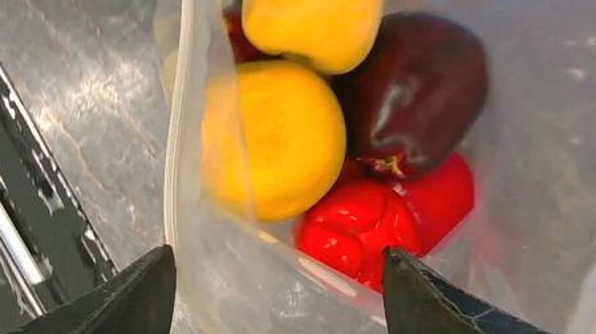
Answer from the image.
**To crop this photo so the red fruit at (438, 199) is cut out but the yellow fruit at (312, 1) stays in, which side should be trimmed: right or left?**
Right

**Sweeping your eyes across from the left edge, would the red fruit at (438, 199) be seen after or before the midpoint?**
After

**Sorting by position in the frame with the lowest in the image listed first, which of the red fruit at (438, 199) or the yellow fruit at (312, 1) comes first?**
The red fruit

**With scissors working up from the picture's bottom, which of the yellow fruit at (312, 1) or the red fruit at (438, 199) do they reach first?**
The red fruit

